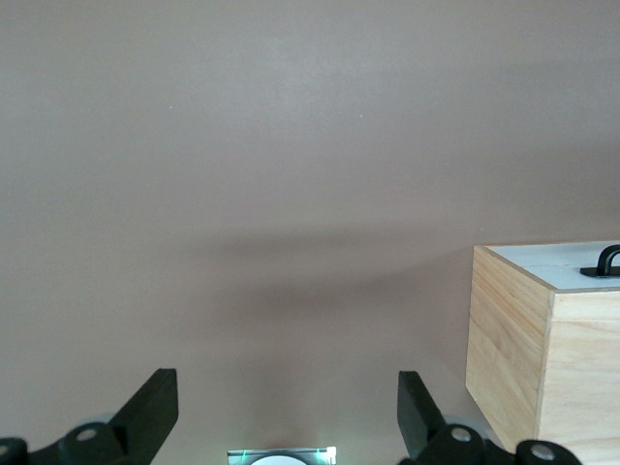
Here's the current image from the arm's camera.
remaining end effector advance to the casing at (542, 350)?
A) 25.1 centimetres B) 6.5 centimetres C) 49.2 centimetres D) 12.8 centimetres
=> A
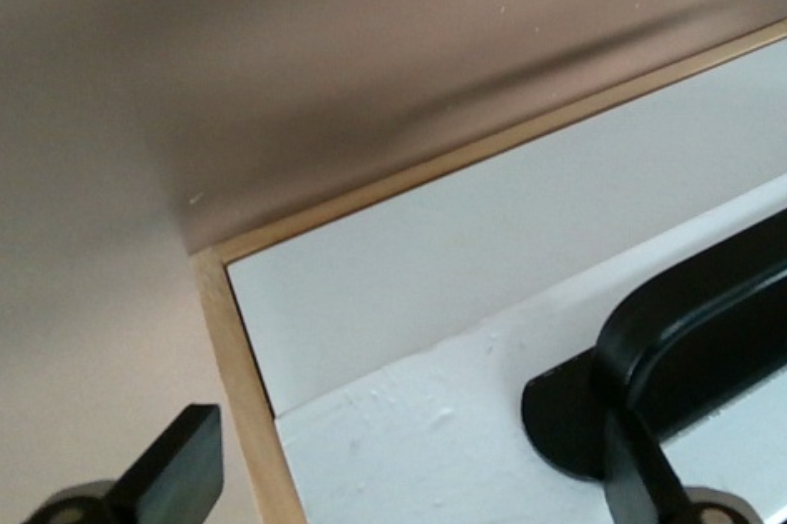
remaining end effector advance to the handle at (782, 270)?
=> 0.9 centimetres
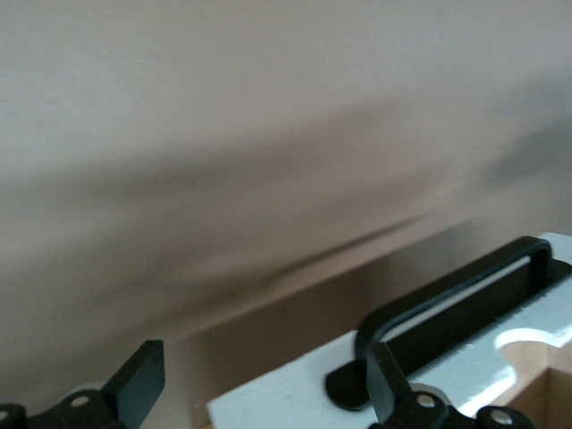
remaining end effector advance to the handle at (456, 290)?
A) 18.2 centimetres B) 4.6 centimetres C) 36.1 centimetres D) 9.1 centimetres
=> B
